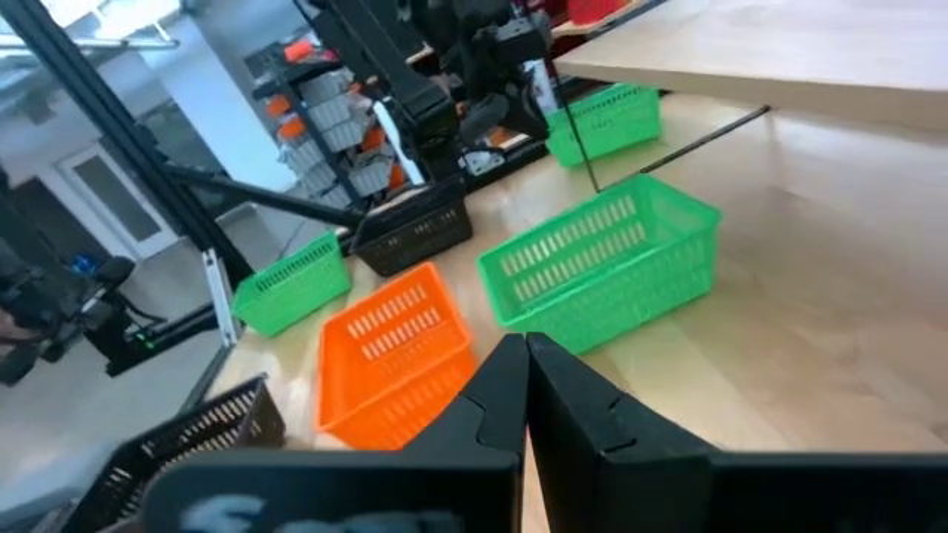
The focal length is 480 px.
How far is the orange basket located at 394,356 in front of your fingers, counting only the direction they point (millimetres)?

Around 269 mm forward.

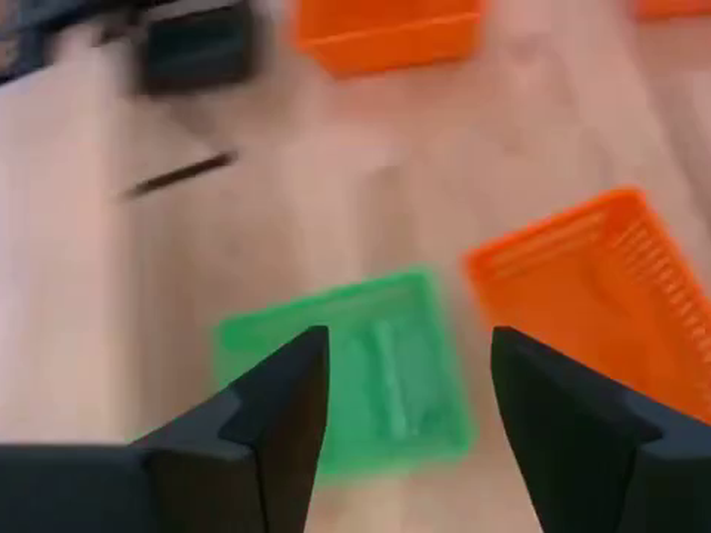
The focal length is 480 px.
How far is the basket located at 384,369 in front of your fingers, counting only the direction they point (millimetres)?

Around 188 mm forward.

